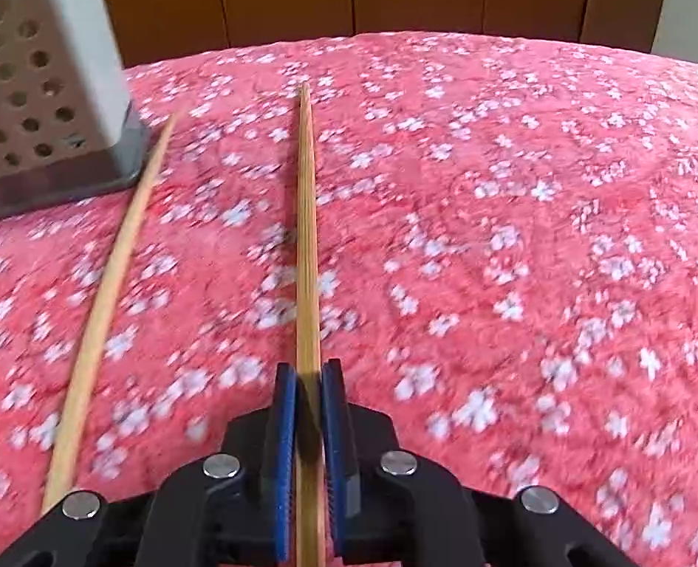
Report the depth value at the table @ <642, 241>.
Roughly 168 millimeters from the viewpoint.
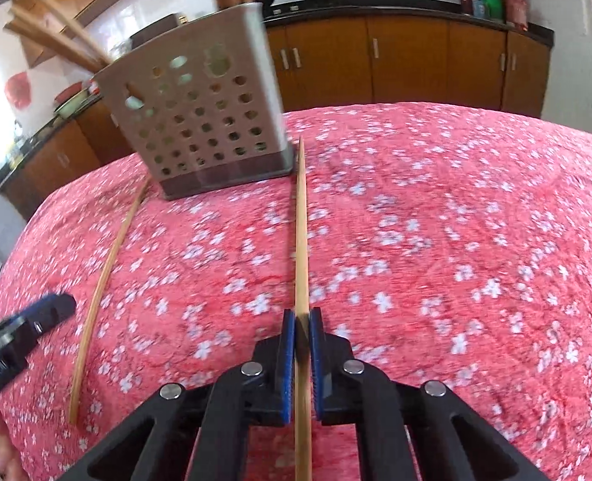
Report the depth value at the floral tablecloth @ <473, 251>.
Roughly 133 millimeters from the viewpoint.
